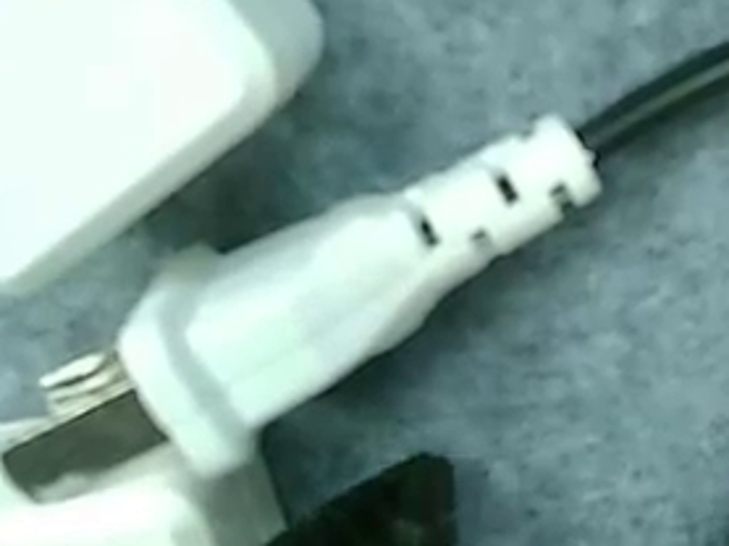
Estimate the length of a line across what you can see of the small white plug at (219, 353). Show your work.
Actual span ~ 4.5 cm
Endpoints: (41, 489), (496, 143)
Span in the image = sqrt((496 - 41)**2 + (489 - 143)**2) = 572 px
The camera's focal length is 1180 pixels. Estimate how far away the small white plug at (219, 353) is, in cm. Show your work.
Depth = focal length * actual span / span in the image = 1180 * 4.5 / 572 = 9.3 cm
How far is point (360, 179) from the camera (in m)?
0.10
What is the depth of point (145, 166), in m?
0.08
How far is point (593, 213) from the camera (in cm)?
10.6
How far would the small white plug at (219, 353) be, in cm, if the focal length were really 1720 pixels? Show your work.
Depth = focal length * actual span / span in the image = 1720 * 4.5 / 572 = 13.5 cm
